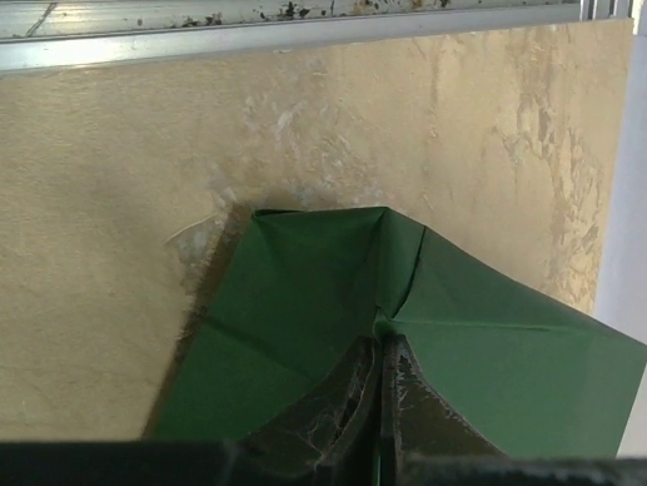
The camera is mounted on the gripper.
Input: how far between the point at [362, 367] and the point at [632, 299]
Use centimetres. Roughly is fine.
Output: 39 cm
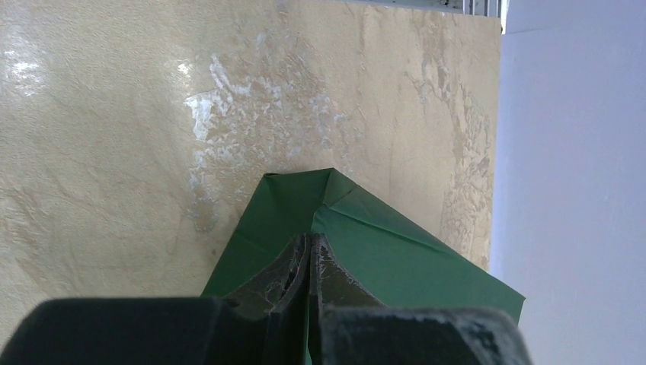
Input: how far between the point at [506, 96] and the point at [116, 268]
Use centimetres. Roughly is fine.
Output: 40 cm
